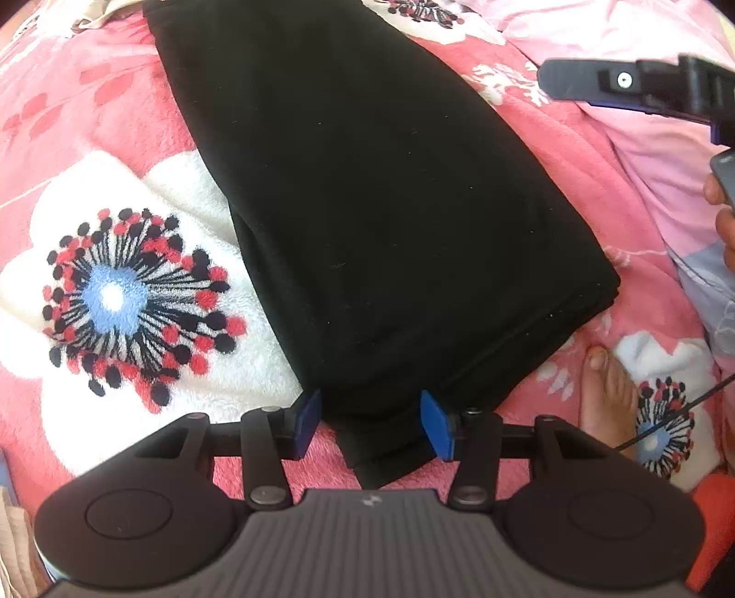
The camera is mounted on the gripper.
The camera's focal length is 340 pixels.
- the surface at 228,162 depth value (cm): 16.0
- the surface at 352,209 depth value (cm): 16.0
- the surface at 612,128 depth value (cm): 22.7
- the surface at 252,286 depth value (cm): 15.6
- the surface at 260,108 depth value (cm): 16.7
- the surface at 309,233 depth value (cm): 15.5
